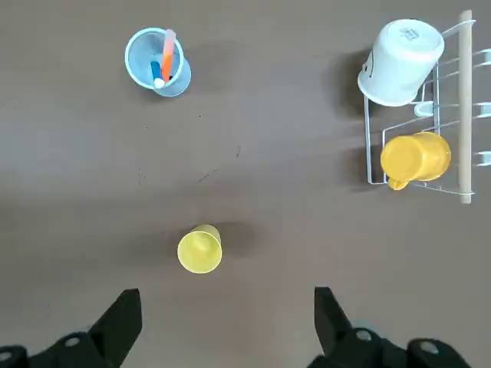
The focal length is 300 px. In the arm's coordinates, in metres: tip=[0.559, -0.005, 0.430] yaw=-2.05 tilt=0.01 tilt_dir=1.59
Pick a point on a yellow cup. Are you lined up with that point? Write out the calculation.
Yellow cup: pixel (200, 251)
Going straight down, the gripper lands at: (245, 186)
Gap right in the image ~ -0.087 m
Gap up in the image ~ -0.121 m
Image right, in the arm's axes = (cos(yaw), sin(yaw)) = (cos(-2.05), sin(-2.05)) = (-0.461, -0.887)
Image up, in the arm's axes = (-sin(yaw), cos(yaw)) = (0.887, -0.461)
Move = gap right * image right + gap up * image up = -0.087 * (-0.461, -0.887) + (-0.121) * (0.887, -0.461) = (-0.067, 0.133) m
New position = tip + move = (0.559, -0.005) + (-0.067, 0.133) = (0.492, 0.128) m
Distance to move = sqrt((-0.067)**2 + 0.133**2) = 0.149 m
Lined up (within 0.02 m)? 0.149 >= 0.02, so no
